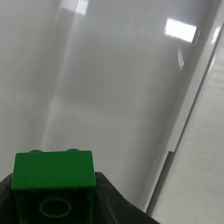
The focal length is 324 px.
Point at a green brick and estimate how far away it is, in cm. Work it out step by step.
Location: (55, 189)
Opposite edges: (13, 192), (95, 190)
Size in pixels = √((95 − 13)² + (192 − 190)²) = 82 px
Actual size ≈ 3.1 cm
Distance = focal length × actual size / size in pixels = 324 × 3.1 / 82 = 12.2 cm
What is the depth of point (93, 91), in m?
0.210
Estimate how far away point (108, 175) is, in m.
0.222
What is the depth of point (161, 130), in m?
0.204
